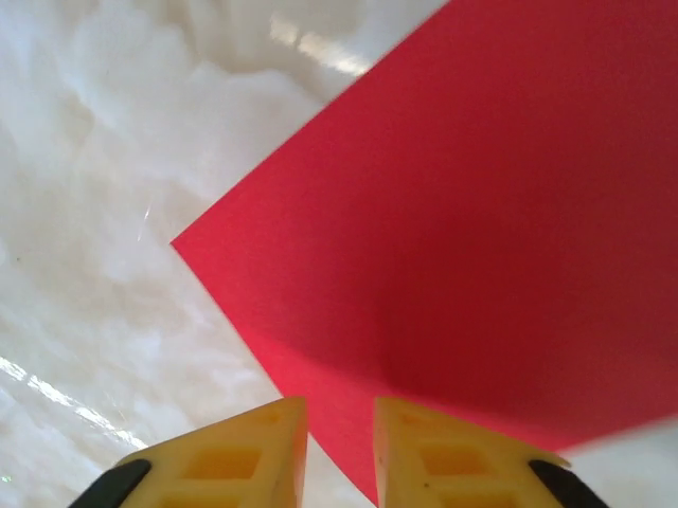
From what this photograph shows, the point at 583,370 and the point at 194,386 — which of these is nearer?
the point at 583,370

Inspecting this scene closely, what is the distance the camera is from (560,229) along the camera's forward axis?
0.266ft

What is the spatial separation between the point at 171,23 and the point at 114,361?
3.96 inches

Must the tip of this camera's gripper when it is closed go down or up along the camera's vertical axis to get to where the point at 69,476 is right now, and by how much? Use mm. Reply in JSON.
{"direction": "down", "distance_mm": 52}

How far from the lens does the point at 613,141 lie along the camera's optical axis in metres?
0.074

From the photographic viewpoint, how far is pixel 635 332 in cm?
8.4

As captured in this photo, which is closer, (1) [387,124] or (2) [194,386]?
(1) [387,124]

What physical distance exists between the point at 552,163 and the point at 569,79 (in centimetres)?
1.5

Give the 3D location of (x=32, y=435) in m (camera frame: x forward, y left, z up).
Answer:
(0.161, 0.120, -0.069)

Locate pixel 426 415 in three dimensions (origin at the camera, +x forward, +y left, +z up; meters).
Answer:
(0.079, -0.017, -0.030)

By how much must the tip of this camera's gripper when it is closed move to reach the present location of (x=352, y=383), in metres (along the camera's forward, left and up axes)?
(0.014, -0.003, 0.003)

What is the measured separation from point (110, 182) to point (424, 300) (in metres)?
0.085

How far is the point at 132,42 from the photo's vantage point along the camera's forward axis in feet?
0.304

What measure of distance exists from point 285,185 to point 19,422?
0.154 metres

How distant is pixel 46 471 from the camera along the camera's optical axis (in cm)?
16.7

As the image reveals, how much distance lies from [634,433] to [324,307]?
0.245 ft

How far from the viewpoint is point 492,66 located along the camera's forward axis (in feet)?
0.245

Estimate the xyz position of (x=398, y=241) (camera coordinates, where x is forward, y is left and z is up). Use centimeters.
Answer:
(9.1, -1.3, 0.4)

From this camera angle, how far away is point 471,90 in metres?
0.077

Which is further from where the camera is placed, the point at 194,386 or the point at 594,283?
the point at 194,386

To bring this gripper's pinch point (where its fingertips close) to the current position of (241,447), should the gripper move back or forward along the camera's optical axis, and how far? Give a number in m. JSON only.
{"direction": "back", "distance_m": 0.023}

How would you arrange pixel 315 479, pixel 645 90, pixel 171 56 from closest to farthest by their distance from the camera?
pixel 645 90, pixel 171 56, pixel 315 479

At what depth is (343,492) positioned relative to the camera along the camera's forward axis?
12.3cm

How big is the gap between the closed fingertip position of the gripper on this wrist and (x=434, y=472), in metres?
0.027

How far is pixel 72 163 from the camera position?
0.109 metres

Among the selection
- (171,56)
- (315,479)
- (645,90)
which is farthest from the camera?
(315,479)

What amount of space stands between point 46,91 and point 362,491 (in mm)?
137
